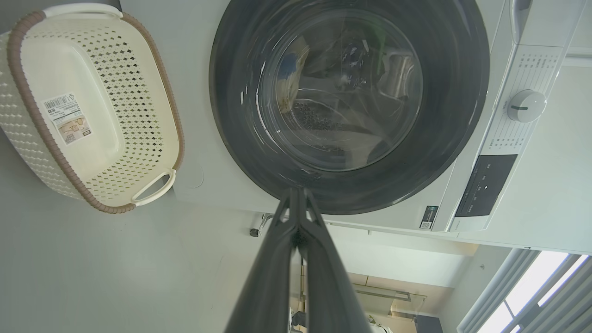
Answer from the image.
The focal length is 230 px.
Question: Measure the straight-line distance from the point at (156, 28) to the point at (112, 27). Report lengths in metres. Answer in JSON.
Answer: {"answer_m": 0.096}

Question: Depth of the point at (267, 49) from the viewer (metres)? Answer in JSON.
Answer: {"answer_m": 0.422}

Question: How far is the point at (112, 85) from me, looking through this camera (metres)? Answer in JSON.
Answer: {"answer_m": 0.427}

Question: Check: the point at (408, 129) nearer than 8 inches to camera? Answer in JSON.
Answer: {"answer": false}

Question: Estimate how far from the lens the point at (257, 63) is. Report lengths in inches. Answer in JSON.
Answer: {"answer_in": 16.8}

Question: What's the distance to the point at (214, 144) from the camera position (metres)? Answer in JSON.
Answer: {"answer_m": 0.520}

